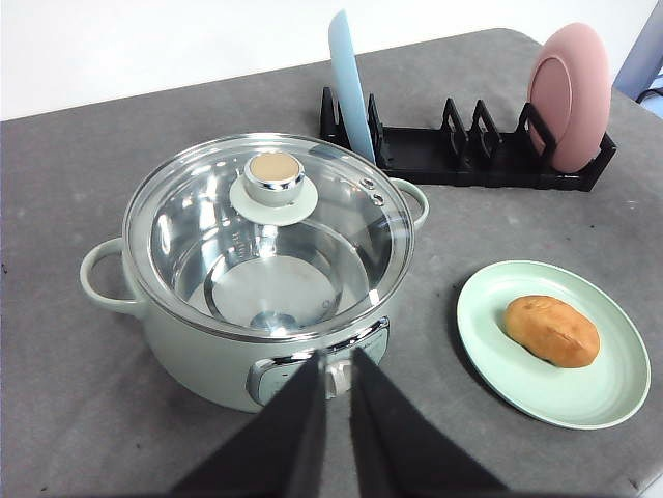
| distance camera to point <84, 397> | 42.6 cm |
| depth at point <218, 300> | 46.2 cm |
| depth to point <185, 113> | 74.0 cm |
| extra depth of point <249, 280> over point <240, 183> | 9.1 cm |
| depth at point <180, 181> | 43.9 cm |
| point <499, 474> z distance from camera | 42.2 cm |
